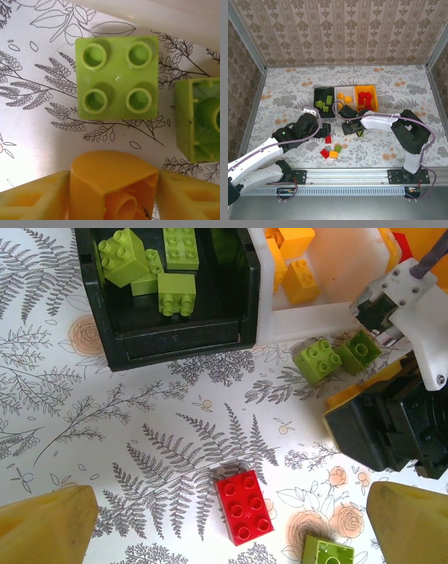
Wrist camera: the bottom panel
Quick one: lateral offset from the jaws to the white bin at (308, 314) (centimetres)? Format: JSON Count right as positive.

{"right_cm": 7.0}

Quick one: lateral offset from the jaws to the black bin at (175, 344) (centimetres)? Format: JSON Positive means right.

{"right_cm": -4.2}

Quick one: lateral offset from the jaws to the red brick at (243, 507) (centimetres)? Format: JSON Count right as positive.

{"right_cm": 1.1}

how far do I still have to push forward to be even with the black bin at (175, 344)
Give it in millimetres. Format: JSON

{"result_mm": 140}

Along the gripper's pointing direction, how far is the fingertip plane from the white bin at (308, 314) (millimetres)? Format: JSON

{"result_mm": 178}

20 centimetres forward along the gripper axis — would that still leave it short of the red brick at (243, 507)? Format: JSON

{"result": false}

